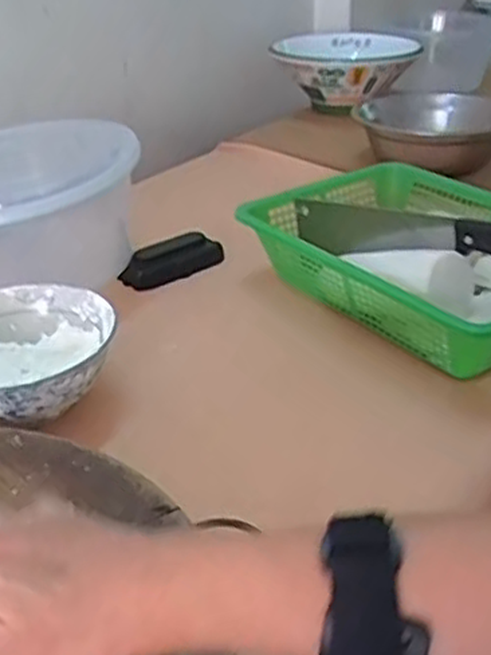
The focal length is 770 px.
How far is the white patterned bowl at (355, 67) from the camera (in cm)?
123.3
